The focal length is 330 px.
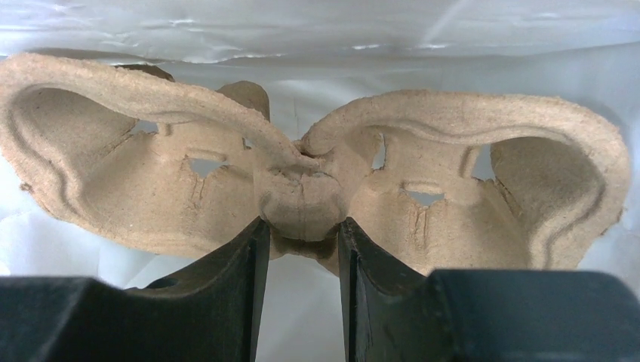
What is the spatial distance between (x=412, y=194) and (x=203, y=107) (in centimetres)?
10.4

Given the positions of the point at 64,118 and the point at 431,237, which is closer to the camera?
the point at 64,118

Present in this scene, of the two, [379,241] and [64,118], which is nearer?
[64,118]

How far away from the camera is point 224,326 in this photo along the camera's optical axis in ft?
0.245

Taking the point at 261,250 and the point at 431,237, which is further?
the point at 431,237

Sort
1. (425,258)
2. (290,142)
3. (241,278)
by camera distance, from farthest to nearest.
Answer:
(425,258)
(290,142)
(241,278)

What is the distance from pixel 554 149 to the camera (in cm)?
10.8

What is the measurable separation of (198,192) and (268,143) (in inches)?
2.94

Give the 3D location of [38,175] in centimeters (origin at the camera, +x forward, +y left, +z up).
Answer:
(12.2, 10.7, 0.3)

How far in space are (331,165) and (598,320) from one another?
9.5cm

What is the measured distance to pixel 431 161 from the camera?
0.484 feet

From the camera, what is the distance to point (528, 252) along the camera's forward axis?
4.85 inches

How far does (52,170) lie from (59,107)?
2.5 cm

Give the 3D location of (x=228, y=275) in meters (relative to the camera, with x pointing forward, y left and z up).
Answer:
(0.081, 0.023, -0.023)

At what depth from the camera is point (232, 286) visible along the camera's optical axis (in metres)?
0.082

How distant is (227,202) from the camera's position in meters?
0.167

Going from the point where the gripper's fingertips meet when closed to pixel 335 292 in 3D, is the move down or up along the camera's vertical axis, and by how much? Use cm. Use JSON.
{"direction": "down", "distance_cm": 9.7}

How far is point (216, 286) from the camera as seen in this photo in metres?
0.072

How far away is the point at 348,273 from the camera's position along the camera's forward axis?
105mm

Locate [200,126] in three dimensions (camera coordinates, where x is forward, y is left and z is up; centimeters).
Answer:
(15.4, 5.7, 2.7)

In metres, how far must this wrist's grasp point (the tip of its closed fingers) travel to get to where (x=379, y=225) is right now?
0.036

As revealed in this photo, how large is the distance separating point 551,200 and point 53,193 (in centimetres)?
18.6

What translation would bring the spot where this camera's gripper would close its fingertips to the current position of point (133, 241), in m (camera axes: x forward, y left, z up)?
(0.008, 0.083, -0.010)

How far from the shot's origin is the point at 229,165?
16.9 centimetres

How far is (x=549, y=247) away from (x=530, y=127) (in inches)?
1.93

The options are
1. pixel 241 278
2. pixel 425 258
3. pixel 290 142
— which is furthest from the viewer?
pixel 425 258

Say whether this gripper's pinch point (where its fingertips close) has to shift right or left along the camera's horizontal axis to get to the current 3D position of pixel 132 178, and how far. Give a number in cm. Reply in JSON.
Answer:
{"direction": "left", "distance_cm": 8.2}
